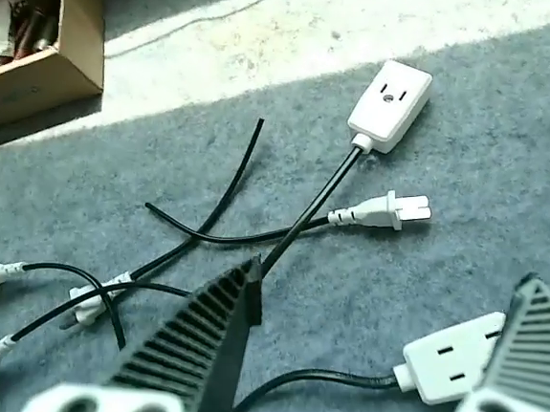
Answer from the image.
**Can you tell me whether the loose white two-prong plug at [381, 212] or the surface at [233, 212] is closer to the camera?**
The loose white two-prong plug at [381, 212]

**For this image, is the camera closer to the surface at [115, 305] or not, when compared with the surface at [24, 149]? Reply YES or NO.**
YES

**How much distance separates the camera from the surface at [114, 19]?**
36.7 cm

